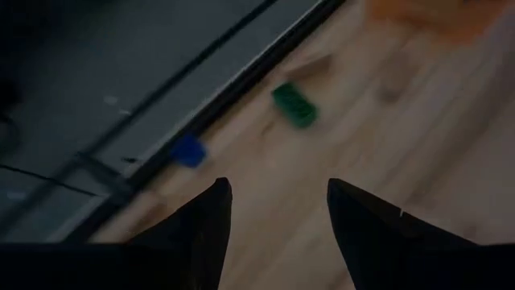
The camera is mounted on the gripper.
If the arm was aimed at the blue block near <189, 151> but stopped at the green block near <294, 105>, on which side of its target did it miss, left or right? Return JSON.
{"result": "right"}
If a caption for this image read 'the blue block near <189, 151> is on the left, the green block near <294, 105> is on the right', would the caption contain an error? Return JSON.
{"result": "no"}
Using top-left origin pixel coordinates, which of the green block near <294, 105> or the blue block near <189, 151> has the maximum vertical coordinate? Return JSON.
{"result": "the blue block"}
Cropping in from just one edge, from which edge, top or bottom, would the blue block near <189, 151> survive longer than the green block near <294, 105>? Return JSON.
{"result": "top"}
